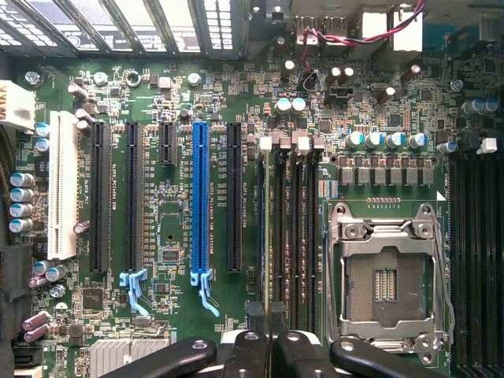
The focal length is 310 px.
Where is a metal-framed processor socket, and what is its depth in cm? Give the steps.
Pixel: (387, 272)
Endpoints: (330, 283), (441, 283)
Size in the image = 441 - 330 = 111 px
Physical size: about 7.2 cm
Depth = focal length * physical size / size in the image = 310 * 7.2 / 111 = 20.1 cm
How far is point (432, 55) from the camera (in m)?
0.204
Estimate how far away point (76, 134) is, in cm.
19.1
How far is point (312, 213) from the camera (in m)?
0.197
